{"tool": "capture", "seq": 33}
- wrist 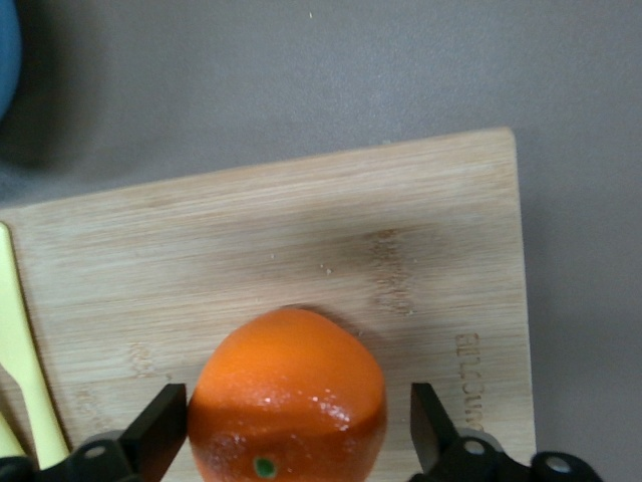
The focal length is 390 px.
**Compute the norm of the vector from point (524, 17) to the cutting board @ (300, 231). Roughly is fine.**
13 cm

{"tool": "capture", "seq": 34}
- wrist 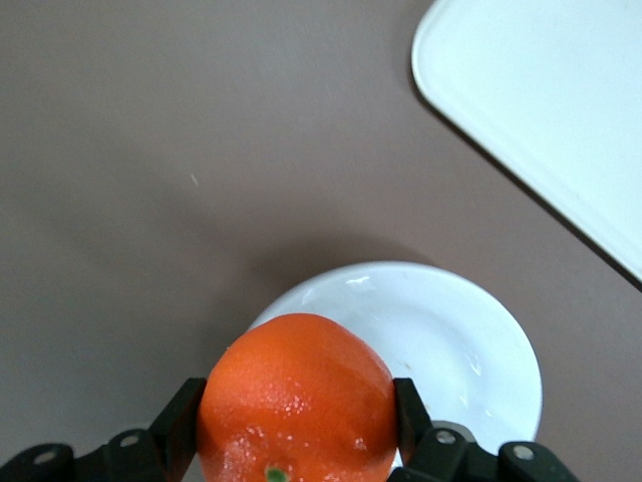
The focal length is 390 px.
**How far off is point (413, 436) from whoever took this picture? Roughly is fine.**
12 cm

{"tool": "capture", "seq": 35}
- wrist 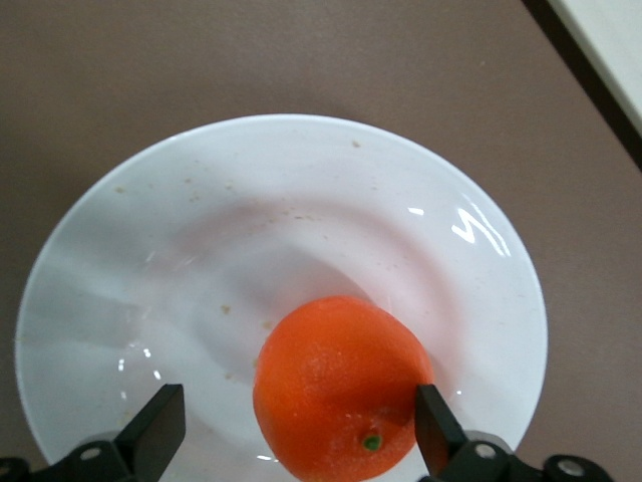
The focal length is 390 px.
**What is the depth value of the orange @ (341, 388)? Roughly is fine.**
13 cm

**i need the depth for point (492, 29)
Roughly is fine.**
17 cm

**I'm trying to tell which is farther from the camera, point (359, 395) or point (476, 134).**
point (476, 134)

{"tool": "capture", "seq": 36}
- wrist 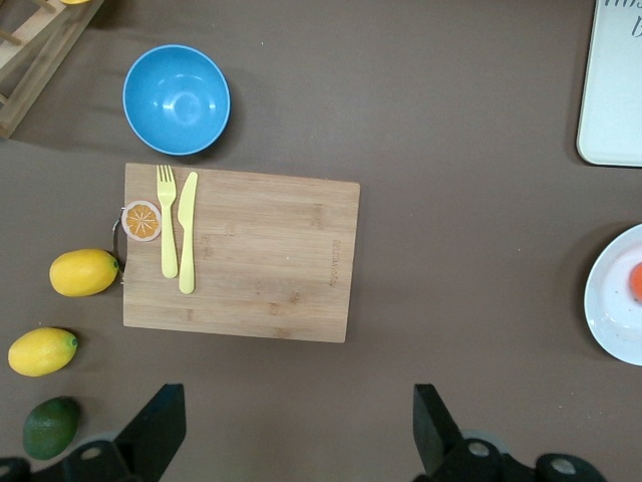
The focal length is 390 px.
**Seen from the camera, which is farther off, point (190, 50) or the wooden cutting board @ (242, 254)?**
the wooden cutting board @ (242, 254)

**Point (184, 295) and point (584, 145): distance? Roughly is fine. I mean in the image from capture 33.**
19 cm

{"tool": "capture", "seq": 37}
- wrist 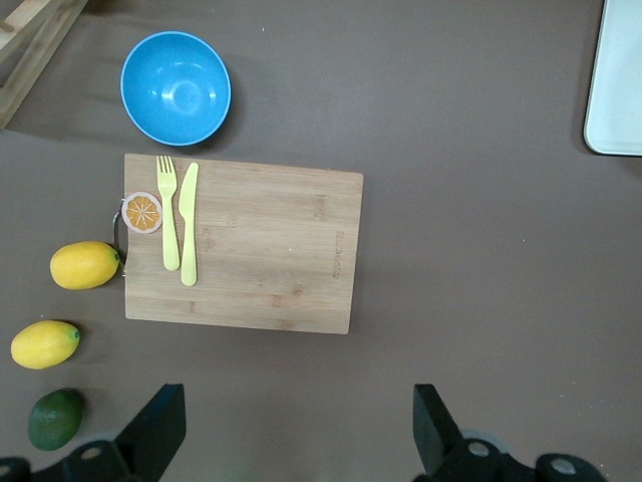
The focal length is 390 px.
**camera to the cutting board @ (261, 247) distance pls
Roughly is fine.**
55 cm

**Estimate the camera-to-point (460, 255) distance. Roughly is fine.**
58 cm

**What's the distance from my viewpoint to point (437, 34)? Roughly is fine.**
53 cm

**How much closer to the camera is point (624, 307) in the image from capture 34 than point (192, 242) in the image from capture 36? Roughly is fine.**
25 cm

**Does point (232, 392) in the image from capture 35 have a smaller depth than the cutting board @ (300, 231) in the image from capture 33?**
no

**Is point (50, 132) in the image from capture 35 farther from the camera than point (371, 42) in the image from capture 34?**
no

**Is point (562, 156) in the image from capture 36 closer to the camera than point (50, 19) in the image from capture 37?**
no

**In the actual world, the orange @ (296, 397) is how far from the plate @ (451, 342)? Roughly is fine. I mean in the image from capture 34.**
19 cm

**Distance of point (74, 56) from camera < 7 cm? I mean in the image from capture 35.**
no

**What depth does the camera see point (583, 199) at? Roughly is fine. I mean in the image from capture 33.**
17 cm

